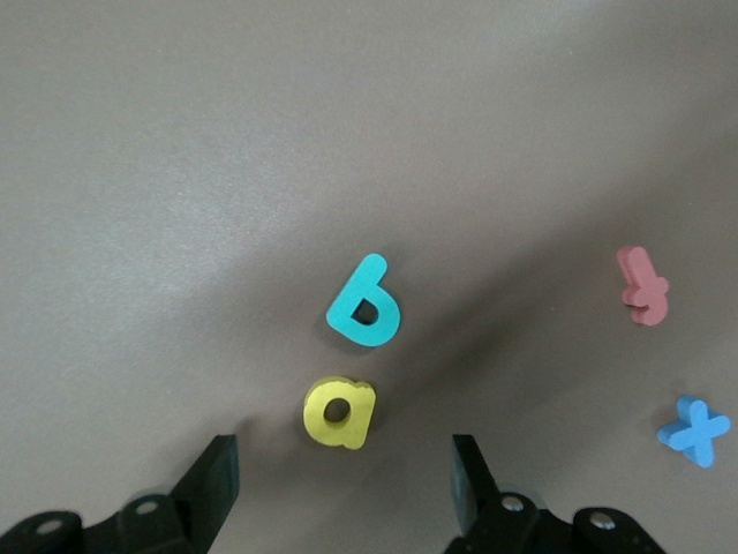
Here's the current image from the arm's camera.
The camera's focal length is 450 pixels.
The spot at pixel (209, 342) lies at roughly 165 millimetres from the camera.
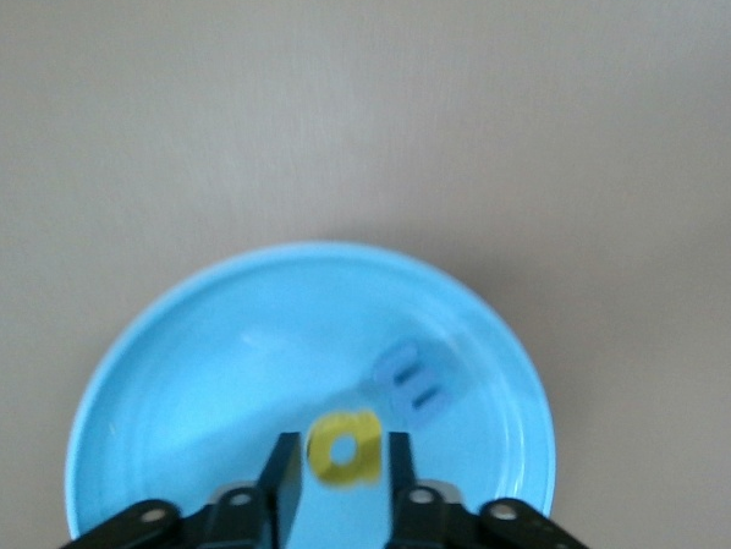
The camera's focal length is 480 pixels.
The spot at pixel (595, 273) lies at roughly 222 millimetres from the camera.
